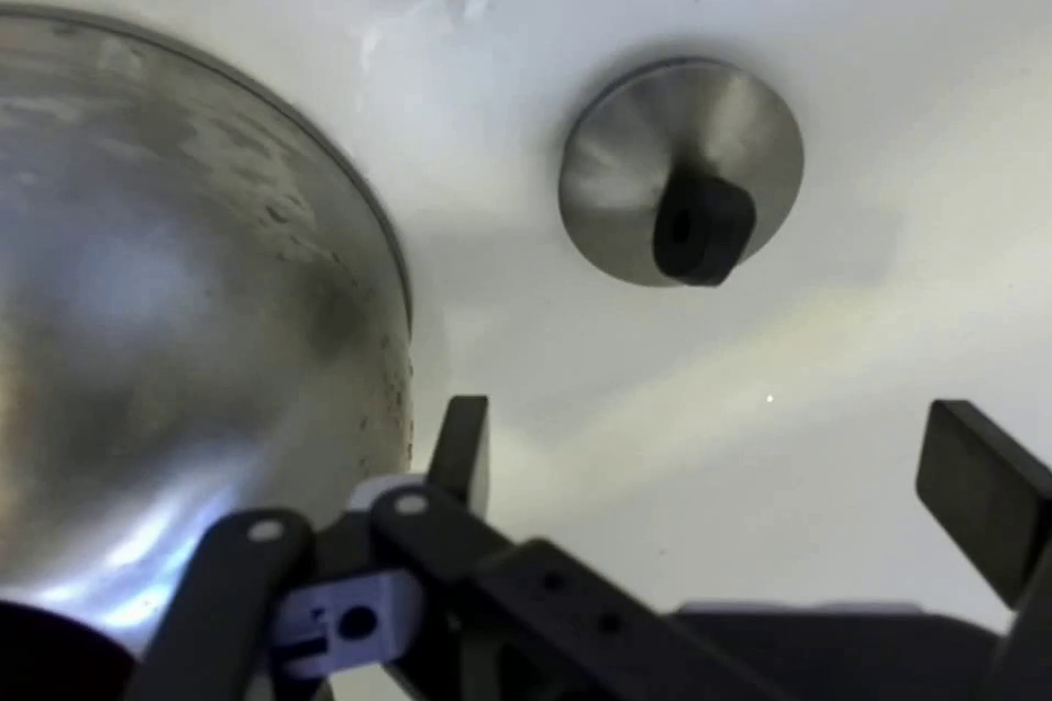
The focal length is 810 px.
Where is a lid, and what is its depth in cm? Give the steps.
Location: (626, 169)
Opposite edges: (558, 171), (803, 171)
Size in the image = 803 - 558 = 245 px
True size ≈ 7.4 cm
Depth = focal length * true size / size in the image = 810 * 7.4 / 245 = 24.5 cm
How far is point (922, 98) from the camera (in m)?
0.238
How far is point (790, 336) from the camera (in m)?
0.299
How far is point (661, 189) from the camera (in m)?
0.244
